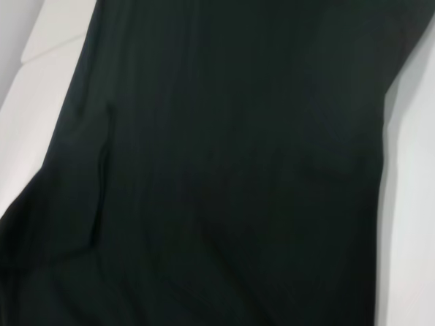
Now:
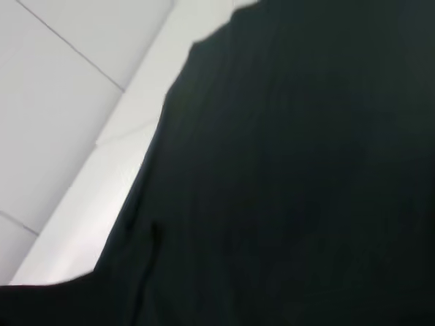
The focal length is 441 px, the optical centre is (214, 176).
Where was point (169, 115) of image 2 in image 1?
[102, 31]
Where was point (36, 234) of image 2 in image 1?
out of view
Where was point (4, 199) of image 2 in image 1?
out of view
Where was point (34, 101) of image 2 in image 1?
out of view
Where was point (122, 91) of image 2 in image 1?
out of view
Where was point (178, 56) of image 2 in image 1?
out of view
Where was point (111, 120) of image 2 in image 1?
[34, 31]
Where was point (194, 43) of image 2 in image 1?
out of view
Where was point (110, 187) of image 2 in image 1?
[42, 123]
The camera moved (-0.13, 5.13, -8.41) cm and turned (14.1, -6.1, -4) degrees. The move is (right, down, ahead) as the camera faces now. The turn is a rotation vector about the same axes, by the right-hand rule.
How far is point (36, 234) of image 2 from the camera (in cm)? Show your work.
Match in image 1: out of view, so can't triangulate
Estimated depth ≈ 94.0 cm
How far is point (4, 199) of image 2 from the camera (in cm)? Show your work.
Match in image 1: out of view, so can't triangulate
Estimated depth ≈ 90.4 cm
